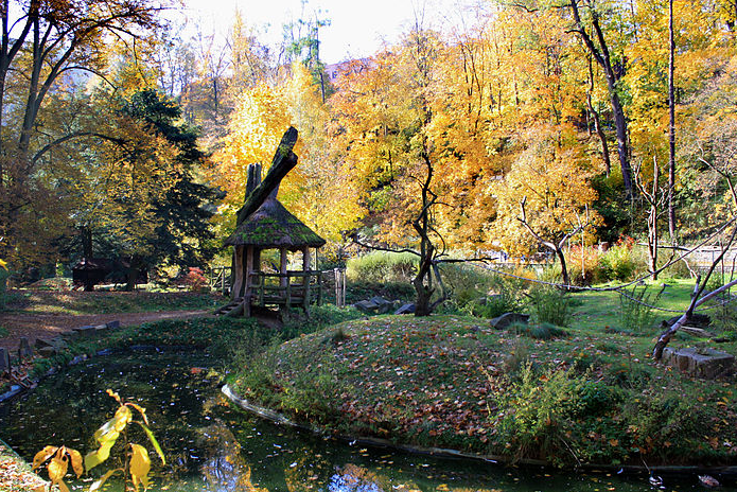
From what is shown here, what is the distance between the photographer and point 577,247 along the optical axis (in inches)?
716

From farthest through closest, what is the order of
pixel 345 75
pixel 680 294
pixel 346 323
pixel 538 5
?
1. pixel 345 75
2. pixel 538 5
3. pixel 680 294
4. pixel 346 323

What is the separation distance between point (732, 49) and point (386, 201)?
14.0 m

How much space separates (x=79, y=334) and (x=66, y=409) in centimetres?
478

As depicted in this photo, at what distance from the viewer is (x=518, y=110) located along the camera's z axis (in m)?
23.7

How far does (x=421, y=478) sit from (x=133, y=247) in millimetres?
15966

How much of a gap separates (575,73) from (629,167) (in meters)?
5.52

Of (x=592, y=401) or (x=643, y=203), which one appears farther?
(x=643, y=203)

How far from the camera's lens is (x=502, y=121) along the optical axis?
23958mm

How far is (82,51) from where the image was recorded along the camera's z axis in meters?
16.4

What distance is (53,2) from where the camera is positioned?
1418cm

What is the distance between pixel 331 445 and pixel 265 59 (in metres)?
34.7

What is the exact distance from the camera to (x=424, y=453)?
645cm

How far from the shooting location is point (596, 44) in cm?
2442

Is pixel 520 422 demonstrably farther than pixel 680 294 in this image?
No

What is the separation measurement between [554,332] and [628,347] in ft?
3.35

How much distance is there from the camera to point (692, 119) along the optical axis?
20717 mm

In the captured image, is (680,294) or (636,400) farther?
(680,294)

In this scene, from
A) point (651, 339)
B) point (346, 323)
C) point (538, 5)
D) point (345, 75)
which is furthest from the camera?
point (345, 75)

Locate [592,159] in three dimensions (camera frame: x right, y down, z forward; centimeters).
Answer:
(856, -332, 2187)

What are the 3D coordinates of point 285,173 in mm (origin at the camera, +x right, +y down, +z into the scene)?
(-2305, -2022, 15609)

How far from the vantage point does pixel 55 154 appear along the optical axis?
53.3 ft

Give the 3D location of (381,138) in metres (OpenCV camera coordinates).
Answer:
(0.58, -4.97, 25.99)
